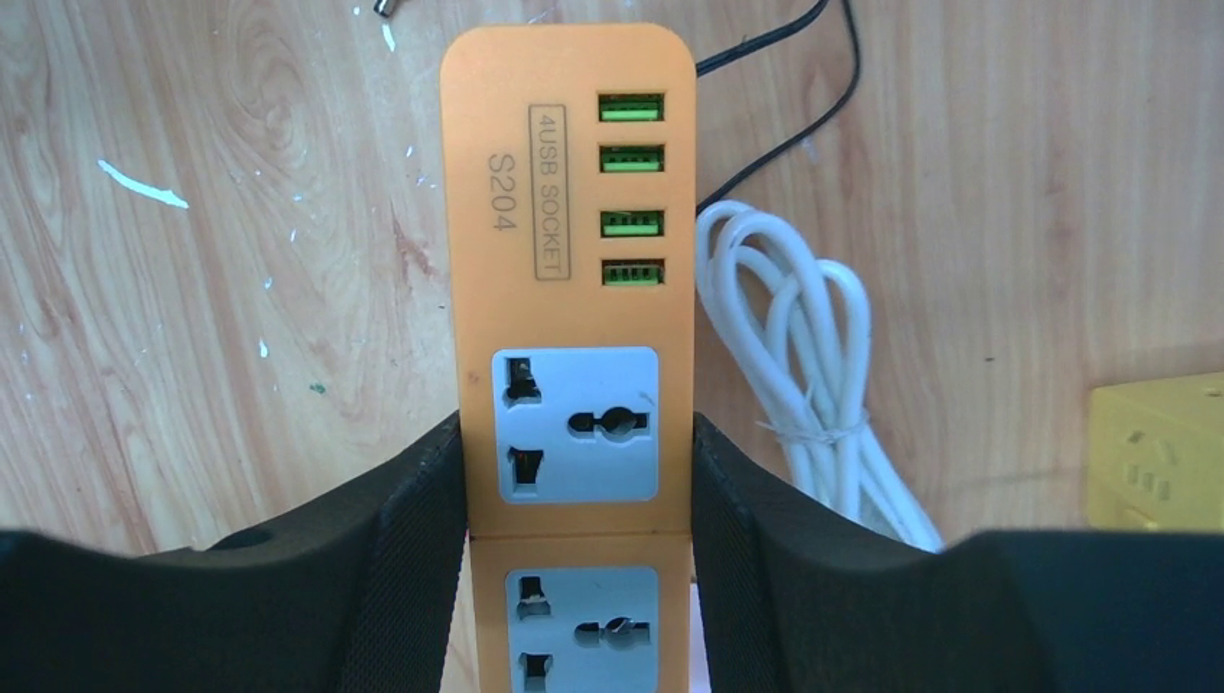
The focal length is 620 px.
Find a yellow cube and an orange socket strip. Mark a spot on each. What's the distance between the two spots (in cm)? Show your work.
Yellow cube: pixel (1162, 448), depth ~ 22.6 cm
Orange socket strip: pixel (570, 289), depth ~ 11.9 cm
Offset in the image plane ~ 21.7 cm
Depth offset = 22.6 - 11.9 = 10.7 cm
Straight-line distance = sqrt(offset in the image plane**2 + depth offset**2) = sqrt(21.7**2 + 10.7**2) = 24.2 cm
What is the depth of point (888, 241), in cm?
22.8
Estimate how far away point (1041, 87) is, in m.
0.215
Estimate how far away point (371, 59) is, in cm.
21.5
